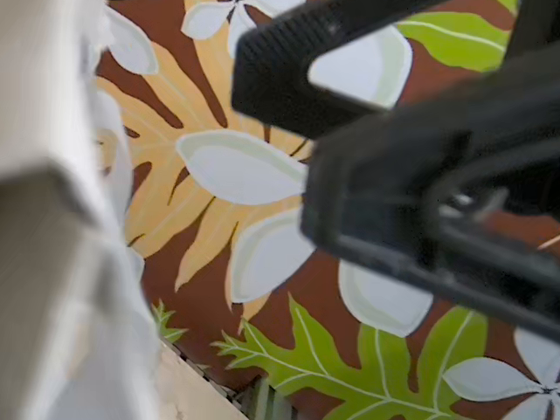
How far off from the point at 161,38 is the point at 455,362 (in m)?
0.376

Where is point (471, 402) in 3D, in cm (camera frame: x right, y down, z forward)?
(16.0, 16.6, 61.0)

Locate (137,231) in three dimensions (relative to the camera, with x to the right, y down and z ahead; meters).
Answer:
(-0.142, 0.019, 0.590)

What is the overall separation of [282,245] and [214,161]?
0.320ft

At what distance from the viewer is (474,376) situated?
602 mm

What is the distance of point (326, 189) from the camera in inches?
3.25

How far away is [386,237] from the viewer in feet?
0.288

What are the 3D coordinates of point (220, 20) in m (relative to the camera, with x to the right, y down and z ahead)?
(-0.055, -0.150, 0.530)

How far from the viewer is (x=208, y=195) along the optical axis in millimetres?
573

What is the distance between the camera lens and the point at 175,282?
60.2cm

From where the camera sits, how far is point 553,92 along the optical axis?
0.082 meters

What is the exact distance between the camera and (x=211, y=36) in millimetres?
534

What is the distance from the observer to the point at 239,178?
567mm

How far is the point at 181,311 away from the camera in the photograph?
0.611 metres

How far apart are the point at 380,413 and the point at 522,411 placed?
0.111m
